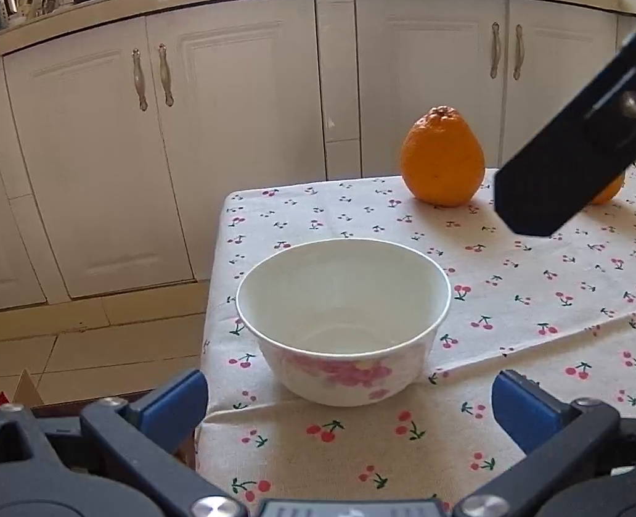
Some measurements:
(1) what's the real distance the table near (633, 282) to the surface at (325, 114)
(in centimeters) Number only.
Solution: 84.2
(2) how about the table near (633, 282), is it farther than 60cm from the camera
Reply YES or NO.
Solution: NO.
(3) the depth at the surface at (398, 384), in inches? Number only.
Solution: 8.3
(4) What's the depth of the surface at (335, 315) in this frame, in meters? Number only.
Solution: 0.281
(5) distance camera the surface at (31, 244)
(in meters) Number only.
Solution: 1.066
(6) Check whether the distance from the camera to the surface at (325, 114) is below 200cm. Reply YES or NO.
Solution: YES.
